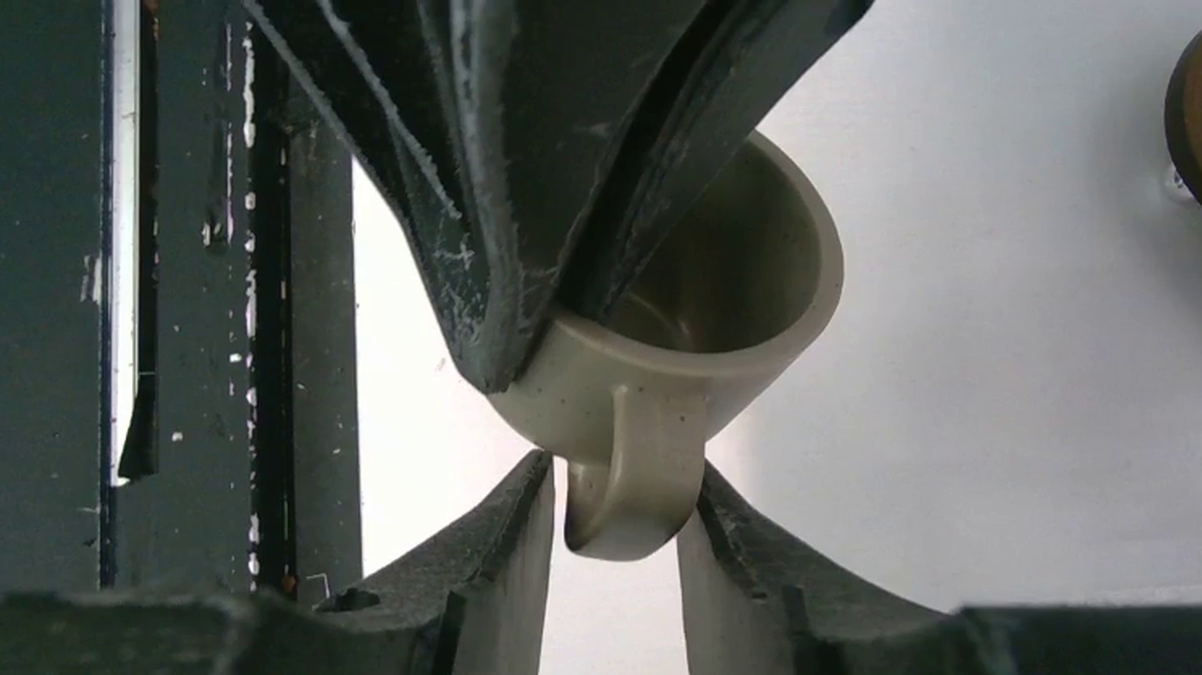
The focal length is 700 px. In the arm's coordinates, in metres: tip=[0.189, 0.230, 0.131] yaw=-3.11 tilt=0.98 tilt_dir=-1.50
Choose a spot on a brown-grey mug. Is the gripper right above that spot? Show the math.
Brown-grey mug: pixel (632, 388)
Spot straight below the gripper: (614, 466)
Error right in the picture ≈ 0.005 m
Error up in the picture ≈ 0.013 m
Picture right, in the arm's axes = (cos(yaw), sin(yaw)) = (cos(-3.11), sin(-3.11)) = (-1.000, -0.032)
Picture up, in the arm's axes = (-sin(yaw), cos(yaw)) = (0.032, -1.000)
Move = error right * picture right + error up * picture up = 0.005 * (-1.000, -0.032) + 0.013 * (0.032, -1.000) = (-0.005, -0.013) m
Target = tip + move = (0.189, 0.230) + (-0.005, -0.013) = (0.184, 0.217) m
Length of the move = sqrt((-0.005)^2 + (-0.013)^2) = 0.014 m
Lined up (within 0.02 m)? 0.014 < 0.02, so yes
